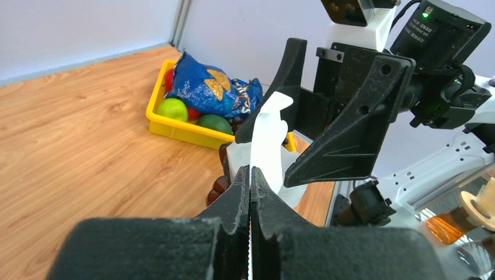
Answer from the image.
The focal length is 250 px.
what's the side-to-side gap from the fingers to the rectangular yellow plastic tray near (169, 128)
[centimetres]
Left by 18.0 cm
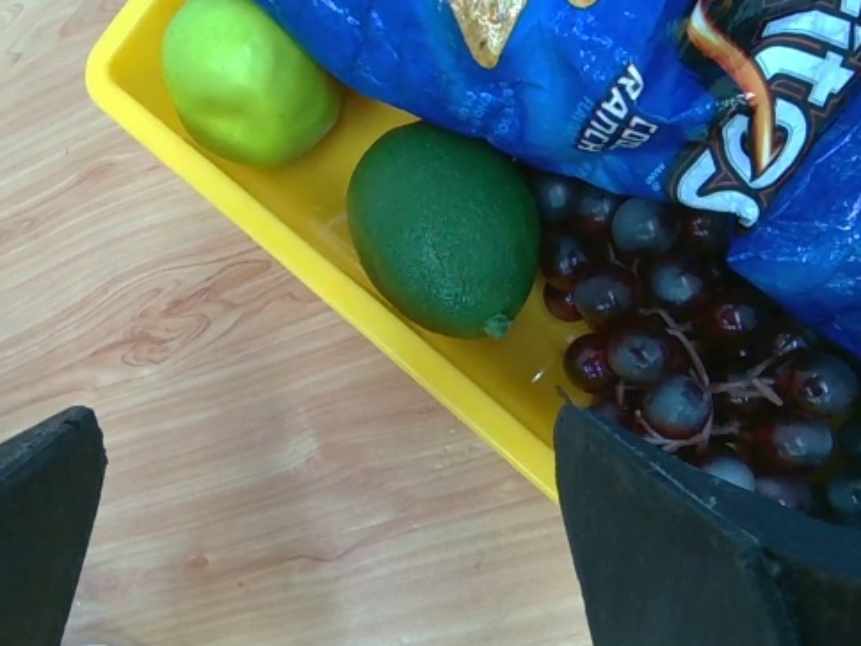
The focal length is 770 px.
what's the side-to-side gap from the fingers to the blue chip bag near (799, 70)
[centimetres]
Right by 12.4 cm
